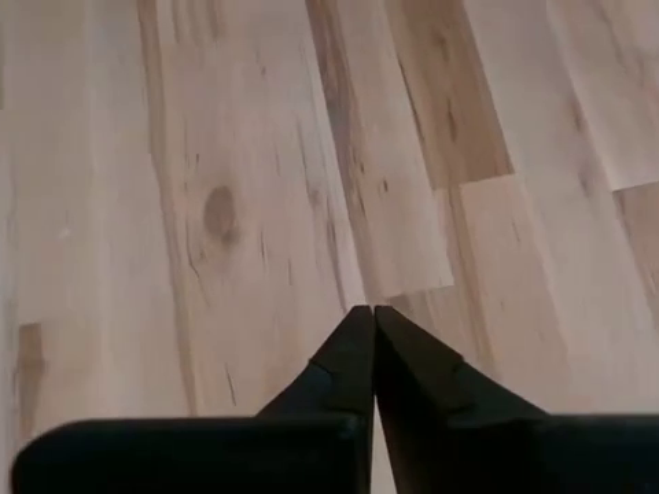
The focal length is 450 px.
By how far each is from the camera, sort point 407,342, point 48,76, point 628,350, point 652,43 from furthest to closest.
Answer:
point 48,76 > point 652,43 > point 628,350 > point 407,342

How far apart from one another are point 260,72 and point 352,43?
54mm

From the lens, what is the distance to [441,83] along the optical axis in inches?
9.47

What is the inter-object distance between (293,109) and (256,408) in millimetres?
155

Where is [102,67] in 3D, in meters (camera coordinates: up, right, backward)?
(0.104, -0.131, -0.257)

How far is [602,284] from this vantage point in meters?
0.210

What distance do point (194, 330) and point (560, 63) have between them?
23.9 centimetres

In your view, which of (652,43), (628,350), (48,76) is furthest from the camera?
(48,76)

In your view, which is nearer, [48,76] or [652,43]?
[652,43]

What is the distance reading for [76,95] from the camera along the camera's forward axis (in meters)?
0.254

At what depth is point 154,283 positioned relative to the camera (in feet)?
0.739

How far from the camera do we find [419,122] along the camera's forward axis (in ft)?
0.774

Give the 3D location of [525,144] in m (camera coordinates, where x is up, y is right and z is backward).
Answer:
(0.053, 0.102, -0.229)

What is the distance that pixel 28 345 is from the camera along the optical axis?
0.729 feet

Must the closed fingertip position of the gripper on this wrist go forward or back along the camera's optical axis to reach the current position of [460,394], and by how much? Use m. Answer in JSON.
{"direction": "back", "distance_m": 0.046}

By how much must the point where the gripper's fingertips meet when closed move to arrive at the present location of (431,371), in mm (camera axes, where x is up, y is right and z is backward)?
(-1, 4, 38)

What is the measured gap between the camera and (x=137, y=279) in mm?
226

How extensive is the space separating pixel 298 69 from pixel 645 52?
0.621 ft

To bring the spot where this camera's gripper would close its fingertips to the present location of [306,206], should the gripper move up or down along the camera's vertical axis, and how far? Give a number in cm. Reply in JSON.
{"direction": "up", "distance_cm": 3.9}

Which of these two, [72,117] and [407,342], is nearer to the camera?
[407,342]

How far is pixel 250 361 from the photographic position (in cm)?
21.3

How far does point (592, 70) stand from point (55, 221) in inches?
11.78

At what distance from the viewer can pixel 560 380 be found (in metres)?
0.202

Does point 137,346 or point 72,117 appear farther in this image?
point 72,117

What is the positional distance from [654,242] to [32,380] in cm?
31.2

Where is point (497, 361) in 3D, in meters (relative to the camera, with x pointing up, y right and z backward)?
(-0.054, 0.078, -0.206)

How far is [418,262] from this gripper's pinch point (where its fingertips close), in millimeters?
115
